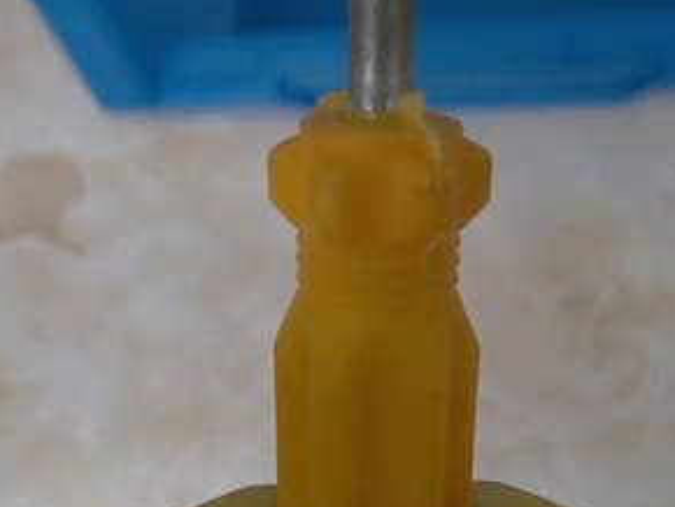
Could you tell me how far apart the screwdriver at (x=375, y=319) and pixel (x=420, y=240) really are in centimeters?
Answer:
0.7
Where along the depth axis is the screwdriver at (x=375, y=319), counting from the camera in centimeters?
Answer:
6.9
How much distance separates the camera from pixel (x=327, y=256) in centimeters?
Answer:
6.9
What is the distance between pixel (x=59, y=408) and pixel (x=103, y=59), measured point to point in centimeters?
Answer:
12.1
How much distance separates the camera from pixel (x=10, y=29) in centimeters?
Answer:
25.4
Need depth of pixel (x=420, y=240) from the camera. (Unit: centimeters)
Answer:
6.8
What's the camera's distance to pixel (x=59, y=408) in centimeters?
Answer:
25.9
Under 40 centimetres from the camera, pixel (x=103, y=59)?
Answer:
yes
